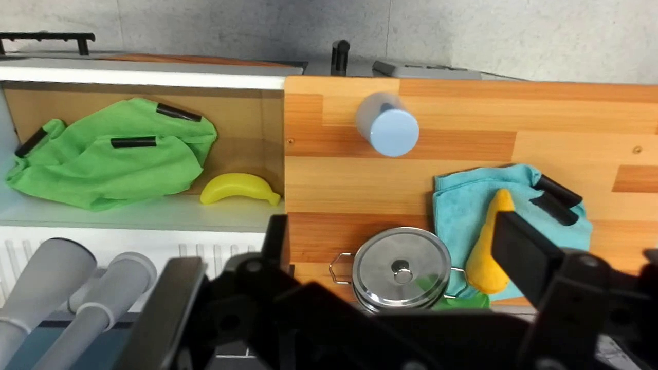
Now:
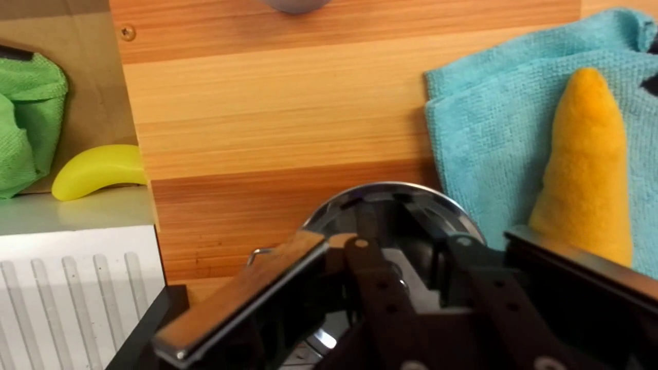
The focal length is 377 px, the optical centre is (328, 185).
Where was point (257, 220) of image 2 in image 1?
[338, 236]
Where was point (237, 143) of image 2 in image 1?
[335, 198]
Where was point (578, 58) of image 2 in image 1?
[504, 183]
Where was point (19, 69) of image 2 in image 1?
[190, 125]
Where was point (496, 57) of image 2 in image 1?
[469, 175]
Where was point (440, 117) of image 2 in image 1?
[439, 202]
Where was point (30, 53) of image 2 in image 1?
[199, 117]
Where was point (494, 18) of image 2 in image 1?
[470, 156]
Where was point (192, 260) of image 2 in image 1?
[300, 252]
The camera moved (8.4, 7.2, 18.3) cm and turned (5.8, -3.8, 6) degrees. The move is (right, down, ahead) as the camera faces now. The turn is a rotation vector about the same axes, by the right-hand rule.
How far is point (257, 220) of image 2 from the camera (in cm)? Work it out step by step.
In image 1: (338, 236)
Lens distortion: small
With the camera's turn undone = (338, 236) rotated by (-5.8, 3.8, -6) degrees = (371, 273)
Parallax in x = 371 - 257 = 114 px
Pixels from centre = 371 - 328 = 43 px
Depth = (focal length · move right - pixels from centre · move ahead) / parallax = (377 · 8.4 - 43 · 18.3) / 114 = (3166.8 - 786.9) / 114 = 2379.9 / 114 = 20.9 cm
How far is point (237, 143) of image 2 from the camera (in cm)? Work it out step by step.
In image 1: (335, 198)
Lens distortion: small
With the camera's turn undone = (335, 198) rotated by (-5.8, 3.8, -6) degrees = (364, 234)
Parallax in x = 364 - 237 = 127 px
Pixels from centre = 364 - 328 = 36 px
Depth = (focal length · move right - pixels from centre · move ahead) / parallax = (377 · 8.4 - 36 · 18.3) / 127 = (3166.8 - 658.8) / 127 = 2508 / 127 = 19.7 cm
